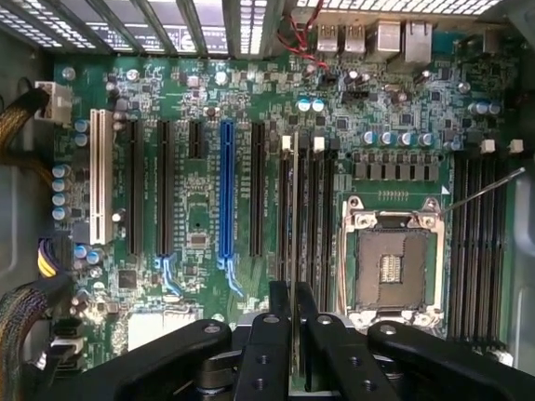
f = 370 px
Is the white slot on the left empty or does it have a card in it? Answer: Empty
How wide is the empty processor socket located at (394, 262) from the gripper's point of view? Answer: 47 mm
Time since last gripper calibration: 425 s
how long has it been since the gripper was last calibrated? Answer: It has been 425 s since the last gripper calibration.
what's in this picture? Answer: It shows a top-down view of the inside of a computer case, with a black gripper over the green board.
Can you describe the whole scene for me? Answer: A green circuit board is mounted inside a metal case, with rows of long slots in black, blue and white. Bundled cables run along the left side and vented metal panels line the top. A black gripper reaches in from the bottom edge.
